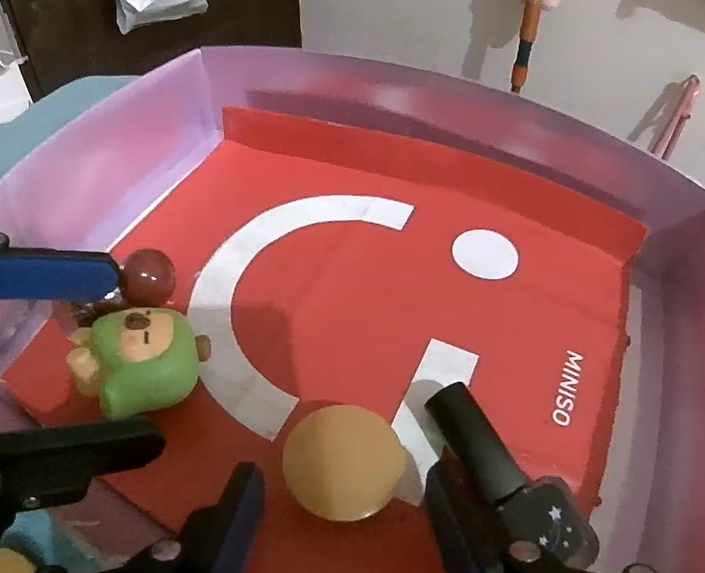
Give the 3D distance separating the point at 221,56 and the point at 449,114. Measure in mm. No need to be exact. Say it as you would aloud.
One hundred forty-six millimetres

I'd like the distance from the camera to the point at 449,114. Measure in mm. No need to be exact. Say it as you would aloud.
One hundred ninety-nine millimetres

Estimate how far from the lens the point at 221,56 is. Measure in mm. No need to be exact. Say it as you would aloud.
Two hundred twenty-eight millimetres

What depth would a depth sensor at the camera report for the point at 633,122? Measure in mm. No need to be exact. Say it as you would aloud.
Seven hundred ninety-nine millimetres

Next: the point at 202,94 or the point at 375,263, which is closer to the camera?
The point at 375,263

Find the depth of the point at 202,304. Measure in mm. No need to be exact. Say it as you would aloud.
One hundred seventy-eight millimetres

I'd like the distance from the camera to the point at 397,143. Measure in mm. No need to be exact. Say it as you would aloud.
Two hundred fifteen millimetres

